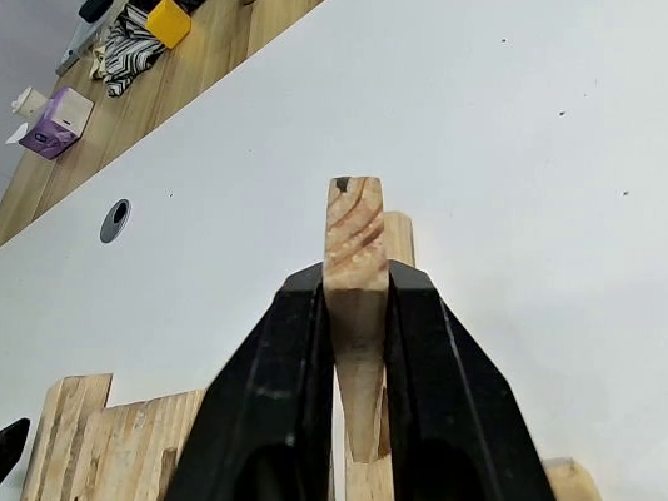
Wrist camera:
Of the two, the point at x=424, y=283 and the point at x=59, y=335, the one nearest the camera is the point at x=424, y=283.
The depth at the point at x=490, y=279 is 19.2 centimeters.
Measured in 3D, the distance from the point at x=490, y=279 to the point at x=424, y=283 is 12.8 centimeters.
The direct distance between the point at x=464, y=83 and the point at x=59, y=335 works out to 48.3 centimeters.
The vector from the point at x=475, y=30 to the point at x=487, y=114 has a length of 7.8 centimeters.
The point at x=487, y=114 is at a depth of 23.4 centimeters.
In the comparison between the point at x=475, y=30 and the point at x=297, y=286, the closer to the camera is the point at x=297, y=286.
